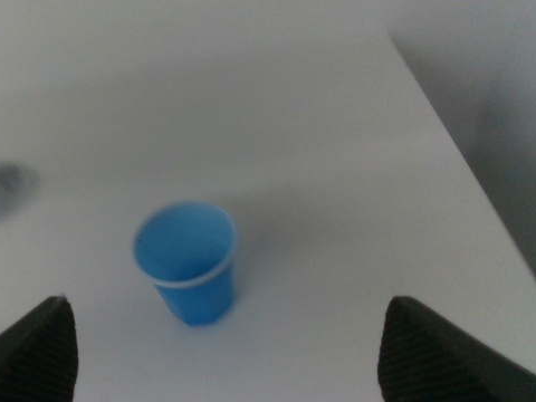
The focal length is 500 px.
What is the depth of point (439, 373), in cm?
9.2
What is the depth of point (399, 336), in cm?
10.8
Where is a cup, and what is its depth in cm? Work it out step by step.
Position in the image: (187, 236)
Edge pixels: (180, 319), (188, 202)
Size in pixels = √((188 − 180)² + (319 − 202)²) = 117 px
Physical size ≈ 8.1 cm
Distance from the camera = focal length × physical size ÷ size in pixels = 500 × 8.1 ÷ 117 = 34.6 cm
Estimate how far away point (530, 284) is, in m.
0.341
